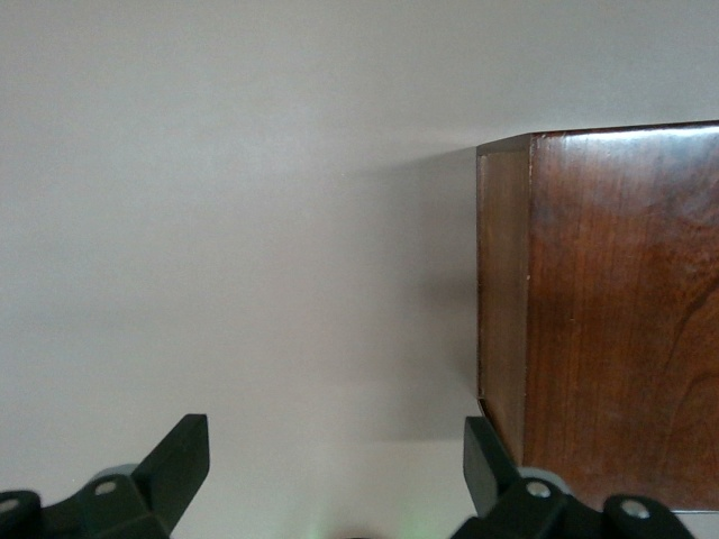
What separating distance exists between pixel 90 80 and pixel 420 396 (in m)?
0.602

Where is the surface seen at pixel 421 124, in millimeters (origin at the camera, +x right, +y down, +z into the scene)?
(72, -185, 534)

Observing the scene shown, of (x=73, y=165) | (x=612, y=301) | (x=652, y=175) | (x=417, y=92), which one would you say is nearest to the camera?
(x=652, y=175)

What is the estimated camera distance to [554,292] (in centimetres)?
35.6

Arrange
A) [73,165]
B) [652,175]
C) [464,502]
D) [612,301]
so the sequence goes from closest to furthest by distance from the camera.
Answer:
[652,175]
[612,301]
[73,165]
[464,502]

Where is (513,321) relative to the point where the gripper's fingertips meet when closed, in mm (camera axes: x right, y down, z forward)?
(151, -18, 241)

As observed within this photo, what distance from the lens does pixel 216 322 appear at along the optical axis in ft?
2.003

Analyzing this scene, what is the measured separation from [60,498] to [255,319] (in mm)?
457

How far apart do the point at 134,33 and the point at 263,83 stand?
169mm

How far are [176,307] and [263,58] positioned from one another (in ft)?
1.143

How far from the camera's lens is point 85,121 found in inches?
21.92

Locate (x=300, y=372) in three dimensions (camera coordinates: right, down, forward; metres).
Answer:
(-0.089, 0.140, 0.620)

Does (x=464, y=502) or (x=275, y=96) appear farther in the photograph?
(x=464, y=502)

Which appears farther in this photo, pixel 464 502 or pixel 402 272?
pixel 464 502

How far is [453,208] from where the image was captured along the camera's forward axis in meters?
0.555

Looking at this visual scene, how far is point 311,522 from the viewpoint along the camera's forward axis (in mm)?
680

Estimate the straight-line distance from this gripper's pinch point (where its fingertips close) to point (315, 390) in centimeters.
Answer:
47.6

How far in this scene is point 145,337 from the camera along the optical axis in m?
0.622

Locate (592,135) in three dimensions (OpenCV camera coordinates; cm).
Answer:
(17.5, -10.6, 32.9)

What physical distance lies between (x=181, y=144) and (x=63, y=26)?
0.638 ft

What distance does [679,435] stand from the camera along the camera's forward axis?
37.9 cm

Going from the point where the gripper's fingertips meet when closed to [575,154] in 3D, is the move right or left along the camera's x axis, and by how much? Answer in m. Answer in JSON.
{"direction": "right", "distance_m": 0.173}

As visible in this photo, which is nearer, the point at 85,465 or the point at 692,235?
the point at 692,235

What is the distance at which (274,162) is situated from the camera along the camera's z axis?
0.555m

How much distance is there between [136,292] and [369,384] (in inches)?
13.84

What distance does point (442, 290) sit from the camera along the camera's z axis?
58.0 centimetres

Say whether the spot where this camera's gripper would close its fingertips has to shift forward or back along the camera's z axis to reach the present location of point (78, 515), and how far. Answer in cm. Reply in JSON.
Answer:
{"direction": "back", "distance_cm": 6.3}
